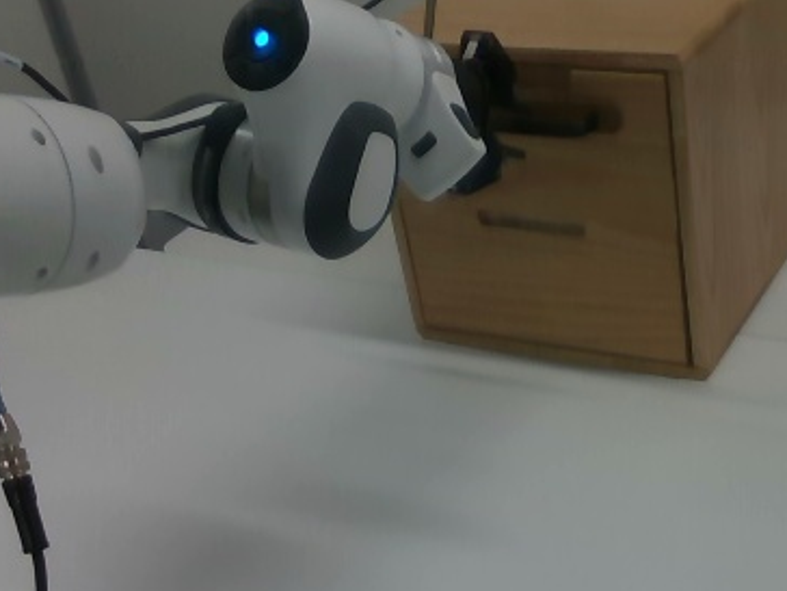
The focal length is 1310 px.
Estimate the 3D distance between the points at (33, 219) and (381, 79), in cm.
31.2
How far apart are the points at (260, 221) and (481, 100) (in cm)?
22.9
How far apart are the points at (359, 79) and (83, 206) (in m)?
0.26
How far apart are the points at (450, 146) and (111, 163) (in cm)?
31.2
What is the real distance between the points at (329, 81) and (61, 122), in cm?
21.9
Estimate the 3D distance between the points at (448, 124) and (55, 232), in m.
0.35
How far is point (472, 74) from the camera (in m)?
1.05
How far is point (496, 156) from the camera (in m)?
1.14
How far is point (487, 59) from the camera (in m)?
1.12
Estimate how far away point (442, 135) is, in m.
0.98
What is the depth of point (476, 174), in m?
1.12
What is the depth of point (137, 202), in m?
0.74
